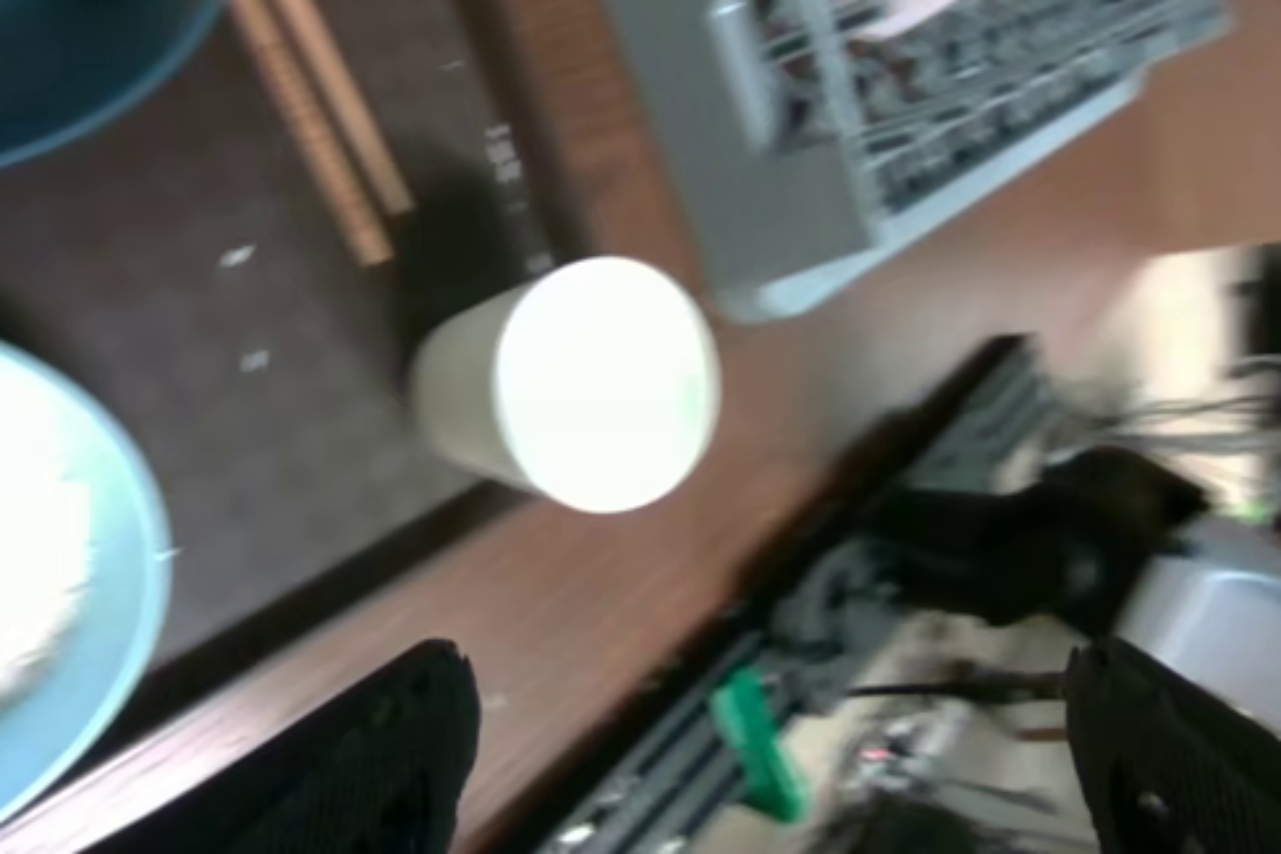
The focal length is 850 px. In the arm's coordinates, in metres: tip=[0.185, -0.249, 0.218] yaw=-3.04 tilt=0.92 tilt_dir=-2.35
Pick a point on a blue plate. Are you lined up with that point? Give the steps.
Blue plate: pixel (58, 32)
Going straight down, the gripper lands at: (225, 530)
Offset right in the image ~ -0.048 m
Offset up in the image ~ 0.134 m
Image right, in the arm's axes = (cos(yaw), sin(yaw)) = (cos(-3.04), sin(-3.04)) = (-0.995, -0.101)
Image up, in the arm's axes = (-sin(yaw), cos(yaw)) = (0.101, -0.995)
Move = offset right * image right + offset up * image up = -0.048 * (-0.995, -0.101) + 0.134 * (0.101, -0.995) = (0.061, -0.128) m
New position = tip + move = (0.185, -0.249) + (0.061, -0.128) = (0.246, -0.377) m
Length of the move = sqrt(0.061**2 + (-0.128)**2) = 0.142 m
Lined up (within 0.02 m)? 0.142 >= 0.02, so no
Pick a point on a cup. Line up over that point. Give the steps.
Cup: pixel (564, 378)
Going straight down, the gripper lands at: (225, 530)
Offset right in the image ~ 0.064 m
Offset up in the image ~ 0.047 m
Image right, in the arm's axes = (cos(yaw), sin(yaw)) = (cos(-3.04), sin(-3.04)) = (-0.995, -0.101)
Image up, in the arm's axes = (-sin(yaw), cos(yaw)) = (0.101, -0.995)
Move = offset right * image right + offset up * image up = 0.064 * (-0.995, -0.101) + 0.047 * (0.101, -0.995) = (-0.059, -0.053) m
New position = tip + move = (0.185, -0.249) + (-0.059, -0.053) = (0.126, -0.302) m
Length of the move = sqrt((-0.059)**2 + (-0.053)**2) = 0.079 m
Lined up already (within 0.02 m)? 0.079 >= 0.02, so no
